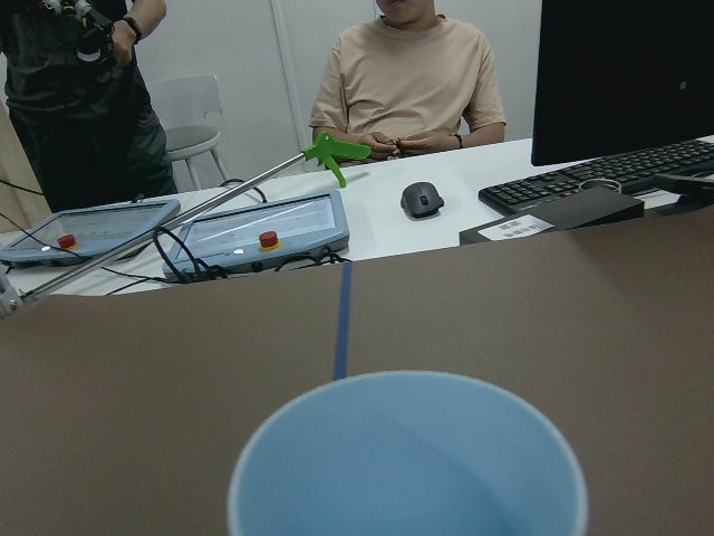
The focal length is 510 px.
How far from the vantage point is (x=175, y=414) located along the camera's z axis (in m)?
0.39

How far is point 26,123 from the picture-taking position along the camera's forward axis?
1373 mm

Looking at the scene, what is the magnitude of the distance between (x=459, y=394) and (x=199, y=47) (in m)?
2.22

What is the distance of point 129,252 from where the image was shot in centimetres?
92.6

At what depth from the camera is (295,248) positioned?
0.78 metres

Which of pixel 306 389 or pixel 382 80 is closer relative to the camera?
pixel 306 389

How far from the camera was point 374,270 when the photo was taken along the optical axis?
21.07 inches

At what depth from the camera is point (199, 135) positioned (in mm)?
1968

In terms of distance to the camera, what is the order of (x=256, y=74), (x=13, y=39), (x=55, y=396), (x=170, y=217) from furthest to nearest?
(x=256, y=74) > (x=13, y=39) > (x=170, y=217) > (x=55, y=396)

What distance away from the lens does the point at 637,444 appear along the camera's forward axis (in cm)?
30.1

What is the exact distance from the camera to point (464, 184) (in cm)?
98.4

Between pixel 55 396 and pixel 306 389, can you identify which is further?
pixel 55 396

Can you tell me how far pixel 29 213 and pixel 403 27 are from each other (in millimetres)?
1052

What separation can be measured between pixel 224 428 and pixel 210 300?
190mm

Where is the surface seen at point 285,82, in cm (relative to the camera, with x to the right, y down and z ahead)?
(-30.5, -77.6, 217.1)

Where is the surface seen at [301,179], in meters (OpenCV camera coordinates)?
(-0.126, -0.197, 1.165)

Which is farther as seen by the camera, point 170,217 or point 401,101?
point 401,101

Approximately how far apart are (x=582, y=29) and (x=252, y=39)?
1798 millimetres

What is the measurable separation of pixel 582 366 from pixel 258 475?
27.7 centimetres

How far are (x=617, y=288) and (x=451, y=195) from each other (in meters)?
0.53

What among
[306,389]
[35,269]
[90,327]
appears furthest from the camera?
[35,269]

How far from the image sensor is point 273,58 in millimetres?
2125

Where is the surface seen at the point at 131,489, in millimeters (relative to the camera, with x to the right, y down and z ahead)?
(-145, 143, 329)
